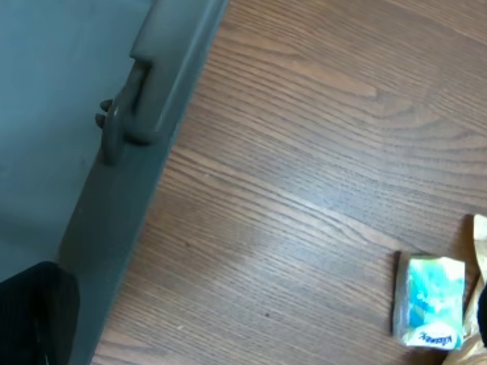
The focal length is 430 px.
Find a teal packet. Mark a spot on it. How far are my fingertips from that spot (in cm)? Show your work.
Where the fingertips would meet: at (270, 290), depth ≈ 9.5 cm
Teal packet: at (432, 276), depth ≈ 35.5 cm
Forward = object depth − fingertip depth = 35.5 − 9.5 = 26.0 cm
Right of the fingertips ≈ 13.3 cm
Down from the fingertips ≈ 8.1 cm
Distance = √(forward² + right² + down²) = √(26.0² + 13.3² + 8.1²) = 30.3 cm
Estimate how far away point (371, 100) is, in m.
0.403
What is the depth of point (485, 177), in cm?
40.6
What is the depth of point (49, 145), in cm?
33.7
